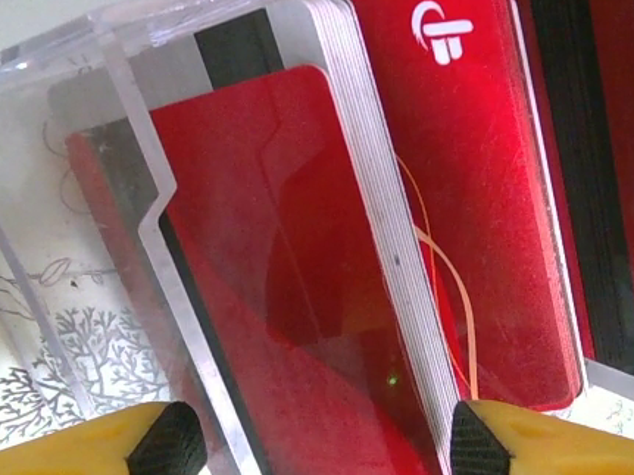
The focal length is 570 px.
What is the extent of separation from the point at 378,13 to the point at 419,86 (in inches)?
0.52

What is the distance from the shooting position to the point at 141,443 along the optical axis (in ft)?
0.245

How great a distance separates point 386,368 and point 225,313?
0.027 metres

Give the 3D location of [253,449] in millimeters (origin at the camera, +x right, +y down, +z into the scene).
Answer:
(-11, 38, 104)

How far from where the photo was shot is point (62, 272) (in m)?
0.110

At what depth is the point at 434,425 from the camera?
0.306 ft

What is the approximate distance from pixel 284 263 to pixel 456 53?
43 mm

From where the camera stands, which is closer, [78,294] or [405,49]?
[405,49]

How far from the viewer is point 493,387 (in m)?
0.114

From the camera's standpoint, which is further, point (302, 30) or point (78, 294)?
point (78, 294)

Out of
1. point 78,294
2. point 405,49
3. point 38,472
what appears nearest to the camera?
point 38,472

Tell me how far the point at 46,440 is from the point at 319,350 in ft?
0.133

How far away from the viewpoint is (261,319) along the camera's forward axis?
92mm

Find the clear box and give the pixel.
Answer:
(13,128)

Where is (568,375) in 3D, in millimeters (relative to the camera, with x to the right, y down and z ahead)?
(48, 26, 110)

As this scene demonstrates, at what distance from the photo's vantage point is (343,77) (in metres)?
0.077

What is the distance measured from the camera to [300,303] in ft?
0.291

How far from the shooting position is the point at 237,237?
0.086m
